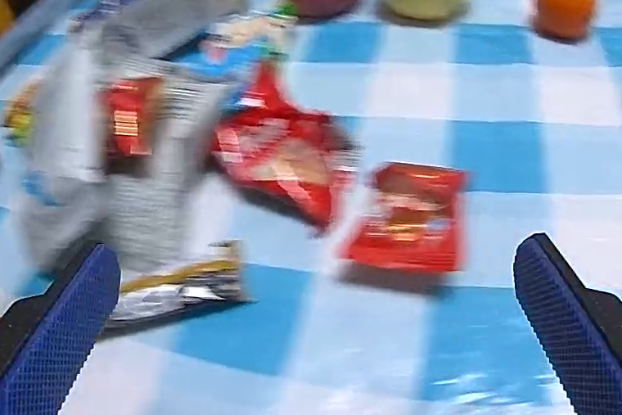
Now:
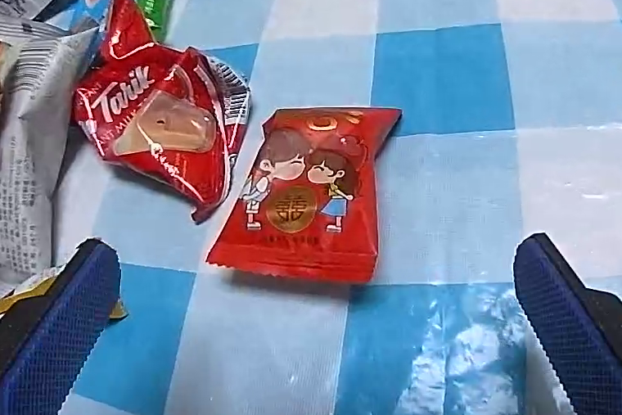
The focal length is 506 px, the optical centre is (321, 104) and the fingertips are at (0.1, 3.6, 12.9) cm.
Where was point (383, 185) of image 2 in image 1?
[454, 222]
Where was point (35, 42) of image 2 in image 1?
[186, 84]
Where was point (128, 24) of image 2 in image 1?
[264, 84]
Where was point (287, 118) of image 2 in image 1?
[397, 168]
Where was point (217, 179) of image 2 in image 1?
[333, 208]
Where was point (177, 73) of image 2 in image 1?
[310, 127]
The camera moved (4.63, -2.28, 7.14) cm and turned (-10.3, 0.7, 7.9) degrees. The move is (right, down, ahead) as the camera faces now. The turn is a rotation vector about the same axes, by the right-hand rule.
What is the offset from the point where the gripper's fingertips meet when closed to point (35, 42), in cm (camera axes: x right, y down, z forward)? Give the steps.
Same point in image 1: (186, 84)
Lens distortion: too large to triangulate
Estimated depth: about 20.6 cm
Right of the camera: about -13.2 cm
Down from the camera: about -2.8 cm
From the fingertips = (right, down, depth) - fingertips = (-13.2, -2.8, 20.6) - (0.1, 3.6, 12.9) = (-13.3, -6.4, 7.7) cm
Between the fingers? no
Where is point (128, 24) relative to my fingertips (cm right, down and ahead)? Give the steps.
Same point in image 1: (264, 84)
Lens distortion: too large to triangulate
Estimated depth: about 21.0 cm
Right of the camera: about -8.5 cm
Down from the camera: about -3.5 cm
From the fingertips = (right, down, depth) - fingertips = (-8.5, -3.5, 21.0) - (0.1, 3.6, 12.9) = (-8.6, -7.1, 8.1) cm
Between the fingers? no
